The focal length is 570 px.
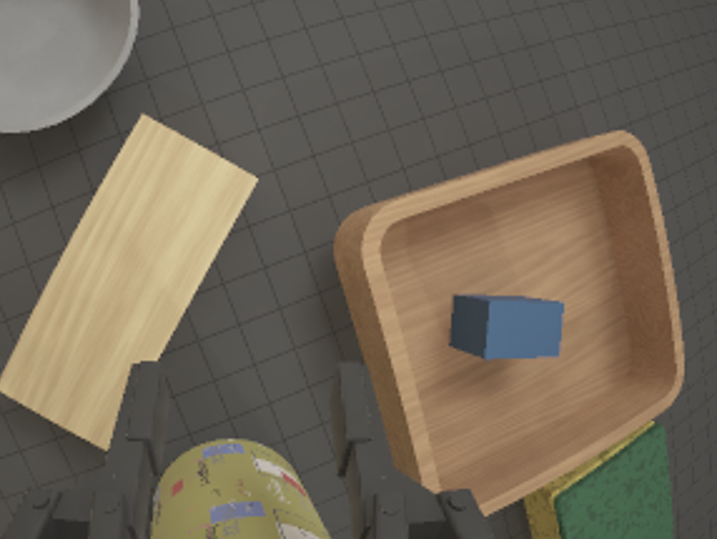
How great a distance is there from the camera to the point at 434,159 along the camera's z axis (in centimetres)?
25.5

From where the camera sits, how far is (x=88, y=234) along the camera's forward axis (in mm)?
187

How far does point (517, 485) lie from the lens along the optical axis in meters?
0.234

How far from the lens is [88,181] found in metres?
0.209

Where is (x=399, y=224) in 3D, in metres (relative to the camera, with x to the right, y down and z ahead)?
(0.018, -0.020, 0.247)

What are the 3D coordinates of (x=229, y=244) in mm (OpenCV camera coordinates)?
(-53, -10, 228)

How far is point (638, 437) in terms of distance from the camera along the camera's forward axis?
26.0 cm

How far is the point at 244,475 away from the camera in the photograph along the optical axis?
18.9 cm

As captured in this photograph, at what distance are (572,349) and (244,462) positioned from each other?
6.91 inches

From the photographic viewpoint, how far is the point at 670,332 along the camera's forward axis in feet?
0.853

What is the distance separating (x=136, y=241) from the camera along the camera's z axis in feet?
0.632

